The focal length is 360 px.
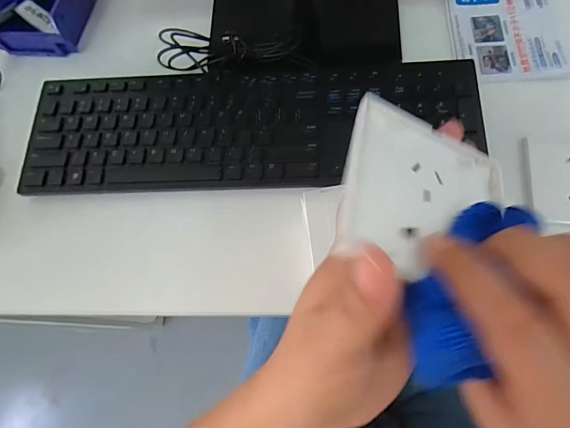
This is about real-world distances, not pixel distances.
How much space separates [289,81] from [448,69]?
154 millimetres

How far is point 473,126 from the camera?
31.6 cm

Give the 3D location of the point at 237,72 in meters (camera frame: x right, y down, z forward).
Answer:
(-0.046, -0.141, 0.367)

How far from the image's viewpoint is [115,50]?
0.462 meters

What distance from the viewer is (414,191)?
0.168m

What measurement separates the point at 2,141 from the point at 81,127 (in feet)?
0.347

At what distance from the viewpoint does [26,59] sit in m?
0.446

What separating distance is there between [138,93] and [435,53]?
307mm

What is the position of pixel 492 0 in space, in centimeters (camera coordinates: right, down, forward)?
(22.9, -23.5, 37.7)

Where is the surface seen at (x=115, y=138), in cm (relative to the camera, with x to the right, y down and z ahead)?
(-16.1, -7.3, 36.6)

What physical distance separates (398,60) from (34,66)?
412 mm

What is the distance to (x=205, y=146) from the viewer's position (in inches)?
13.82

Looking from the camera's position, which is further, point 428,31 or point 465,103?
point 428,31

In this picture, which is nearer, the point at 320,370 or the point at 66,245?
the point at 320,370

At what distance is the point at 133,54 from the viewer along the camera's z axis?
477 millimetres

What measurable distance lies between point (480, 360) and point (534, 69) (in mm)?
346

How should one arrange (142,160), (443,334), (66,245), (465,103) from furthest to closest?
(66,245), (142,160), (465,103), (443,334)

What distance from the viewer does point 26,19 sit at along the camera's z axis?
1.446 ft

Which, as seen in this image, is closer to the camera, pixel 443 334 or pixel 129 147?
pixel 443 334

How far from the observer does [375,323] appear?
12.3 centimetres

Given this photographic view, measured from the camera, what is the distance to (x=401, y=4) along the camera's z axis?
38.6cm

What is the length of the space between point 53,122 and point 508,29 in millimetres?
477

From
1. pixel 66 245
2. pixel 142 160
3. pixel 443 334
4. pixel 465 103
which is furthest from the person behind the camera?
pixel 66 245
